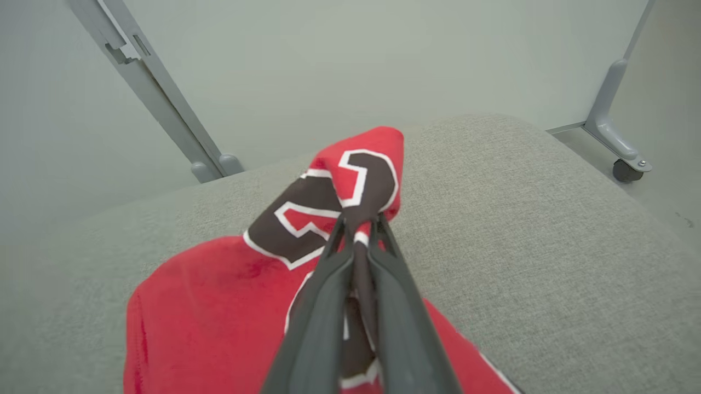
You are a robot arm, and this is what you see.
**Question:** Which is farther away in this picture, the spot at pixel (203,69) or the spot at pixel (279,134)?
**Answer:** the spot at pixel (279,134)

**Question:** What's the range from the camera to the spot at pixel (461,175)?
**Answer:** around 27.4 cm

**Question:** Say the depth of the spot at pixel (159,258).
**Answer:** around 25.8 cm

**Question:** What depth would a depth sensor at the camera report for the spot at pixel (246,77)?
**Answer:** around 51.9 cm

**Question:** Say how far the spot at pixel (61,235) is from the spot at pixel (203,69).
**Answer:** around 34.6 cm

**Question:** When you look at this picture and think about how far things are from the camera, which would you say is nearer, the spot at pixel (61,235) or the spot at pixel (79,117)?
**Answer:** the spot at pixel (61,235)

